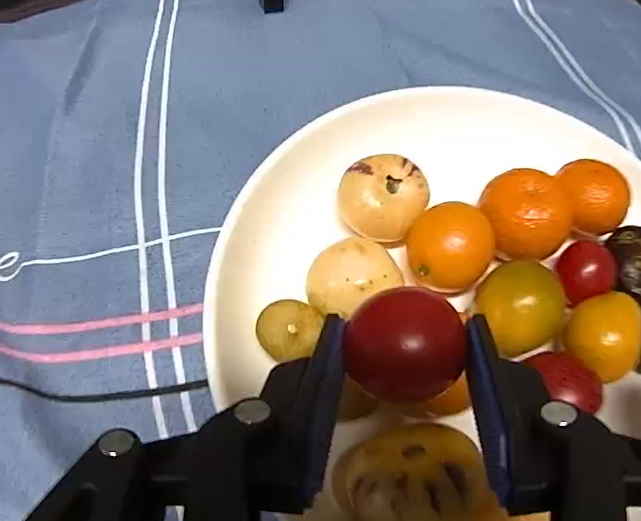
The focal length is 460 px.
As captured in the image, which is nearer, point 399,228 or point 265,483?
point 265,483

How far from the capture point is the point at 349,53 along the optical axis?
0.297 m

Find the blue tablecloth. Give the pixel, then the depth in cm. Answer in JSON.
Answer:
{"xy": [52, 153], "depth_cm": 23.4}

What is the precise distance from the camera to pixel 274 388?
0.094 metres

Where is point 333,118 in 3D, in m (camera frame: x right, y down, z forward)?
(0.005, -0.068, 0.215)

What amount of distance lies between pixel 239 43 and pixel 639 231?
0.947 feet

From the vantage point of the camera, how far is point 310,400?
3.46 inches

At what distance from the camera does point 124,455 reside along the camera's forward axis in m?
0.071

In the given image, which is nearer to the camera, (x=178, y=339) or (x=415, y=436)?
(x=415, y=436)

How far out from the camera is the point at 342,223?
21.1 cm

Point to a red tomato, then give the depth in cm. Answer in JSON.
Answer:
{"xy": [404, 351], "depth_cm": 10.7}

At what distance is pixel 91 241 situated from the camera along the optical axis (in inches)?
8.41

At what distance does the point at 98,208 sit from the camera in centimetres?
22.2

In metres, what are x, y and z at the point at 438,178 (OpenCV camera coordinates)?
(0.061, -0.042, 0.229)

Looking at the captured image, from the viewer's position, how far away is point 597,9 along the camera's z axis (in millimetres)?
351

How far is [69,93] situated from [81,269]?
13.1 centimetres

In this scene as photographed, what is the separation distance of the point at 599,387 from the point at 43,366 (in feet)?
0.759

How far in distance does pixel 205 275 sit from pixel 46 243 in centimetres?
9.3

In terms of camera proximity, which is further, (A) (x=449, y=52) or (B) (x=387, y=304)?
(A) (x=449, y=52)
